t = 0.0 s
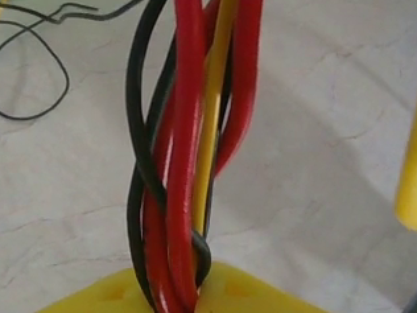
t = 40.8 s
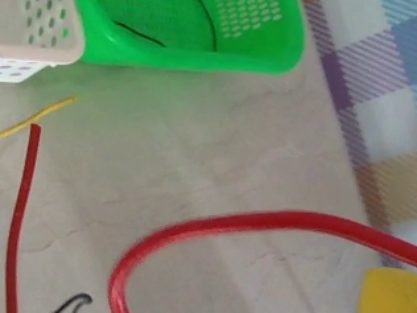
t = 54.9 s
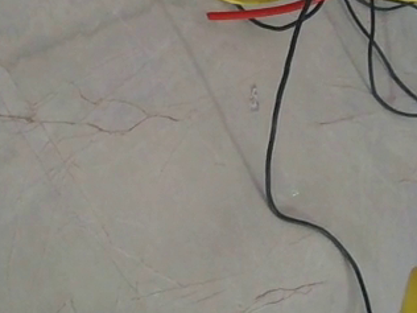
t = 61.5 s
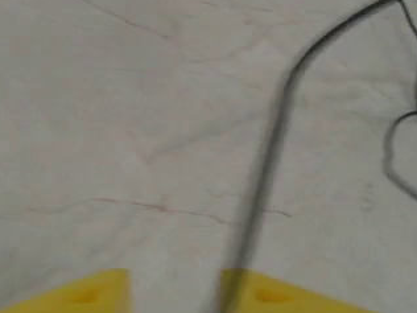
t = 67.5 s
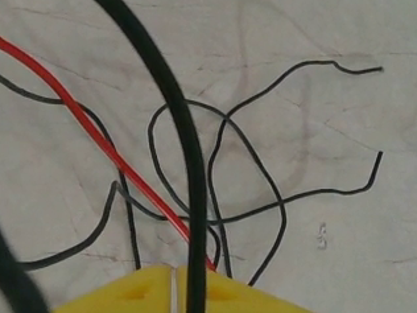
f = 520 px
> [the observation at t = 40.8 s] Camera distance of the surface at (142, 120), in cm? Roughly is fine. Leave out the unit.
47
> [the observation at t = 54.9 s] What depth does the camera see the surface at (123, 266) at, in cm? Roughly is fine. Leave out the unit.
16
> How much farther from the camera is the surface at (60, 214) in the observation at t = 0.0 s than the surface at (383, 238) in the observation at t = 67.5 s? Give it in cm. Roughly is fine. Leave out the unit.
4
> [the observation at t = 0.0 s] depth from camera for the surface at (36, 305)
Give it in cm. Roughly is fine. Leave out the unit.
26
